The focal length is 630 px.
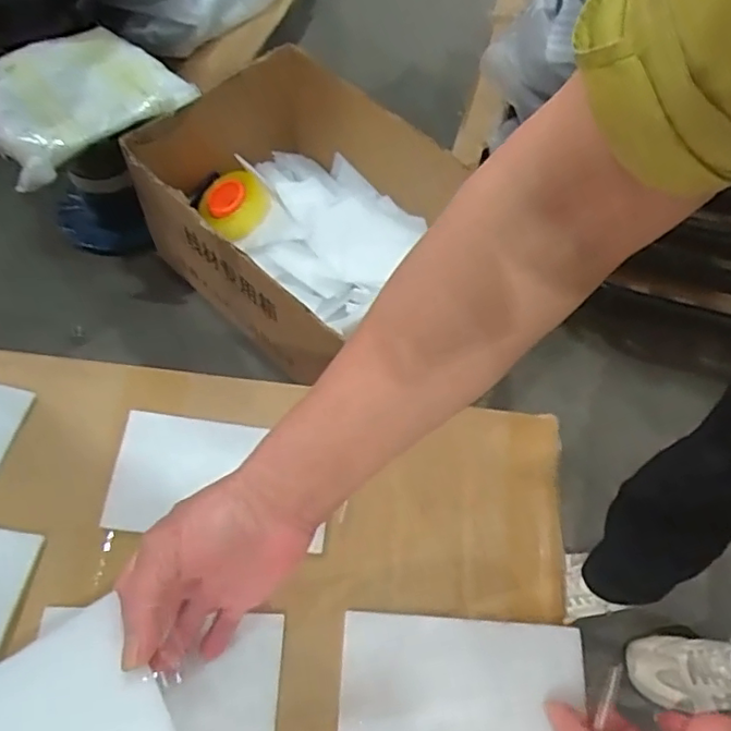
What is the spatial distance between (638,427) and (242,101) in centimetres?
90.6

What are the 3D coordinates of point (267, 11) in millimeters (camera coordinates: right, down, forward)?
(-222, -801, 1433)

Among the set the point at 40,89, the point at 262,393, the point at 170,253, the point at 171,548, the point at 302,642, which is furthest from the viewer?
the point at 170,253

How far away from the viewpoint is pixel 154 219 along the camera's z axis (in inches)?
43.55

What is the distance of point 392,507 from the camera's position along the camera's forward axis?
0.423 m

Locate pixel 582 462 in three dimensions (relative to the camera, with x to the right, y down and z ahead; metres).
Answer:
(0.371, 0.166, 1.079)

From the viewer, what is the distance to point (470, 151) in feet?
3.977

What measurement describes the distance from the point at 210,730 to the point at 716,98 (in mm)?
390

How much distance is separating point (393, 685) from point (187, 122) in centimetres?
100.2

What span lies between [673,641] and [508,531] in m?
0.637

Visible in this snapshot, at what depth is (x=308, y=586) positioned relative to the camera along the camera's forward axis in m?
0.400

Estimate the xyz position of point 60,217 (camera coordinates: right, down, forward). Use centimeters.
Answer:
(-58.8, -28.6, 122.2)

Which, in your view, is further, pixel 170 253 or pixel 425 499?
pixel 170 253

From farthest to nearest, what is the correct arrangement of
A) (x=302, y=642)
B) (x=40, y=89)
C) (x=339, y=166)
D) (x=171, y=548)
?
(x=339, y=166) > (x=40, y=89) > (x=302, y=642) > (x=171, y=548)

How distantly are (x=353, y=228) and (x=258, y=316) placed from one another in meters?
0.255

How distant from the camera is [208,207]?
1.122 m

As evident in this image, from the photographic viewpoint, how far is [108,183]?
44.08 inches

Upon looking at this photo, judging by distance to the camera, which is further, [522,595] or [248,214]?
[248,214]

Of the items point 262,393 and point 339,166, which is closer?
point 262,393

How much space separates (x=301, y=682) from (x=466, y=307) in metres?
0.253

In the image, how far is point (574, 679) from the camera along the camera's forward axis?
1.223 feet

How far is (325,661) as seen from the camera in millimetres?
387

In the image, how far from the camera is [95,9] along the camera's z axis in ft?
3.725
